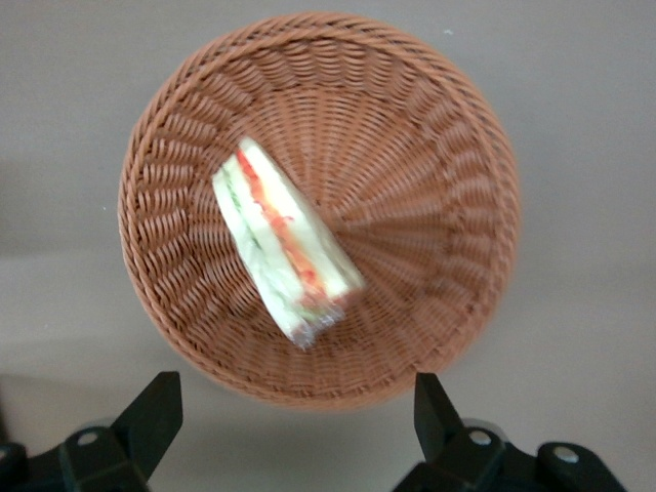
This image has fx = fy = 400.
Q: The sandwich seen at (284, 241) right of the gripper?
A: no
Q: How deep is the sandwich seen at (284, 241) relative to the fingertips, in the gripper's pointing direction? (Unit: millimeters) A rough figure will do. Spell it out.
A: ninety-two millimetres
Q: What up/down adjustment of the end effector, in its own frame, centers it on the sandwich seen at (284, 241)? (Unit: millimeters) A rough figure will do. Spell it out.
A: forty-four millimetres up
